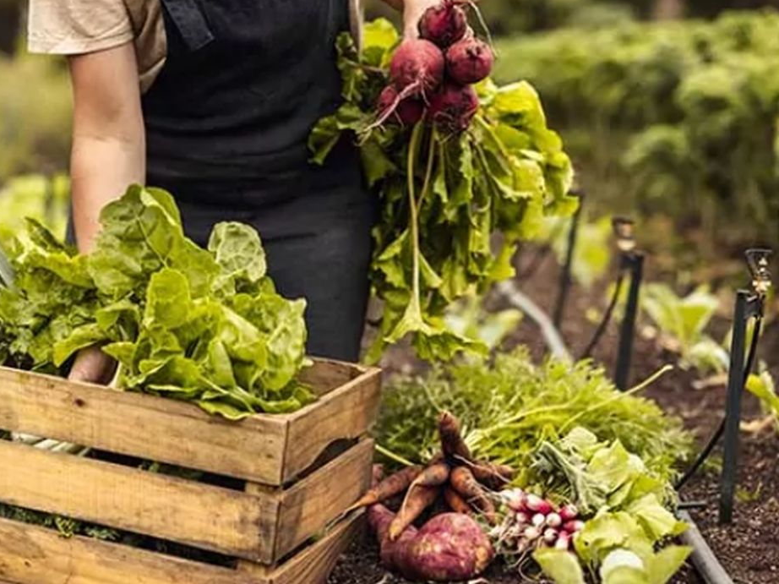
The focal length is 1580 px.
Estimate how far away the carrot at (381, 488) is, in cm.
346.7
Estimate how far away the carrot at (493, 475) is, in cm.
346.7
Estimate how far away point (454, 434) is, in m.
3.42
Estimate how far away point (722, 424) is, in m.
3.61
